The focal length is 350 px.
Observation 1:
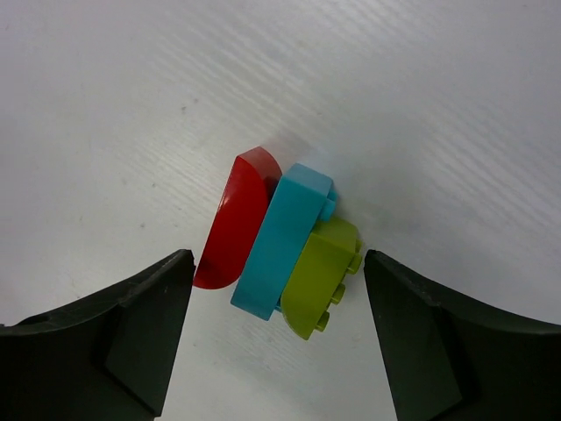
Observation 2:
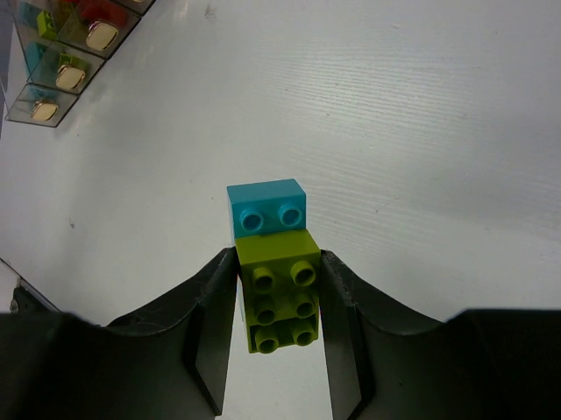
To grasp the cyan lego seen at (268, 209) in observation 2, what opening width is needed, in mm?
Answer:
The cyan lego seen at (268, 209) in observation 2: about 30 mm.
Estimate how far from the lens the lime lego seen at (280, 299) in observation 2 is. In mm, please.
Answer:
Close to 137 mm.
